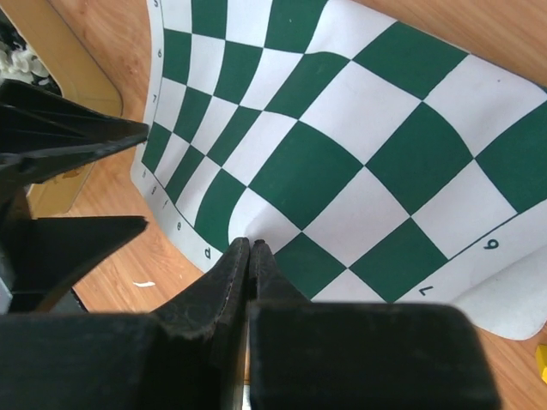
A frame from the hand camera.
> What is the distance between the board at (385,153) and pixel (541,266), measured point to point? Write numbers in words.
four inches
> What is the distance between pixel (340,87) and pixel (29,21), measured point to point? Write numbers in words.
twelve inches
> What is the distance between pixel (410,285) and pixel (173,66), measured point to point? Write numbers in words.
nine inches
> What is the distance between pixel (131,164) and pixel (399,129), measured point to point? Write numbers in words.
ten inches
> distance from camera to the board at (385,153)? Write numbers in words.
eight inches
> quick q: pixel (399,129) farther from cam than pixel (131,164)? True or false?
false
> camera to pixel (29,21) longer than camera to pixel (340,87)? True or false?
true
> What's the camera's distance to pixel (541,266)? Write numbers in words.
eight inches
